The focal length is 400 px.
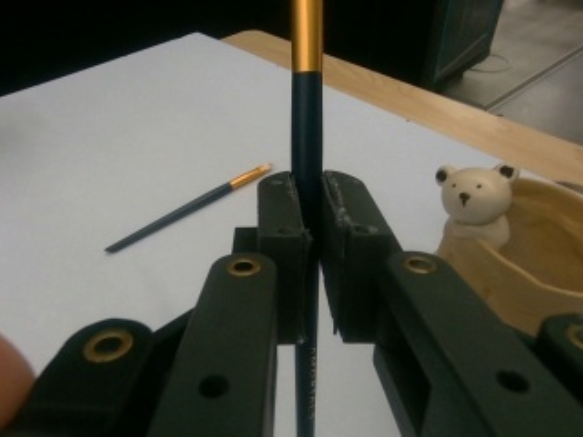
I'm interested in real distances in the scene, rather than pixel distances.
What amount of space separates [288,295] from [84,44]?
110.5 cm

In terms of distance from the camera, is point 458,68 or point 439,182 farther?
point 458,68

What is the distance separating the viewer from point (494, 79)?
1.933 meters

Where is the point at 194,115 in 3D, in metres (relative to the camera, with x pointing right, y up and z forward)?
(-0.108, 0.113, 0.432)

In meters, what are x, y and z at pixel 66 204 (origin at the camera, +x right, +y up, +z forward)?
(-0.194, 0.012, 0.333)

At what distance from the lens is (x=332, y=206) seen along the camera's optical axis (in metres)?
0.090

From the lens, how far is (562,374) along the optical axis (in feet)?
0.194

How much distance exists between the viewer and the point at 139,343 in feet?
0.202

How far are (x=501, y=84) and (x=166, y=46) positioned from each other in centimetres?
179.0

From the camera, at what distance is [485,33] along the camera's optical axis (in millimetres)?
1853

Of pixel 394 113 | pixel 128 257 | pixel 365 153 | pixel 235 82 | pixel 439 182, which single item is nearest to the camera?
pixel 439 182

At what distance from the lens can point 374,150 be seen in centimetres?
36.5

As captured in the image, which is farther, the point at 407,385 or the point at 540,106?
the point at 540,106

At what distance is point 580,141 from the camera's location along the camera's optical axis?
1.536m

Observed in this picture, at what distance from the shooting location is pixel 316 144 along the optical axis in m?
0.094

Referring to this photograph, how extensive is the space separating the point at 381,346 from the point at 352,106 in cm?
37.7

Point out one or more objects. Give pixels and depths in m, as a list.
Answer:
- dark pencil [306,137]: 0.093 m

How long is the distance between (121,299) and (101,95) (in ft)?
1.096
